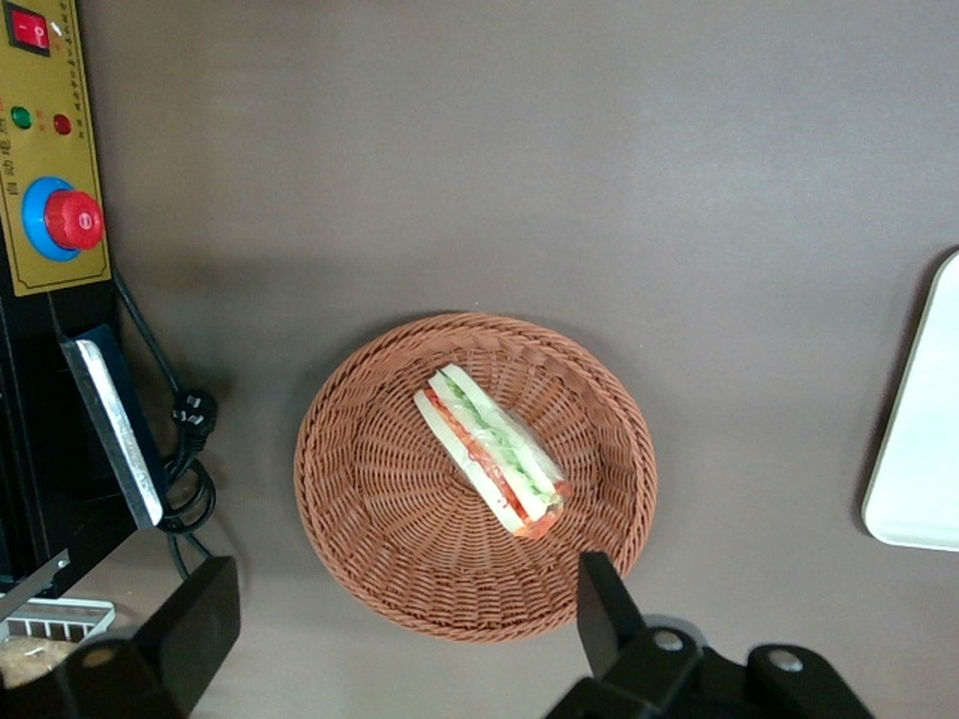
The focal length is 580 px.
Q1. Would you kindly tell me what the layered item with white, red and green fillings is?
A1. It is a sandwich.

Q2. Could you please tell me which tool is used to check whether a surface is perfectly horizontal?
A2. A spirit level

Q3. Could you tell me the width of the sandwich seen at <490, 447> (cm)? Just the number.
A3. 5.6

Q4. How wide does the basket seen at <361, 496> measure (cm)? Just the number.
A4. 29.2

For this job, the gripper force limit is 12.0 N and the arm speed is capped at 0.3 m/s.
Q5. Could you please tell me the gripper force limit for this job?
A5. The gripper force limit is 12.0 N.

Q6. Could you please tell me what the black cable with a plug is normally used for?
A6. Supplying electrical power

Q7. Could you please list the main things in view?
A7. Sandwich, wicker basket, machine with control panel, power cable, white tray

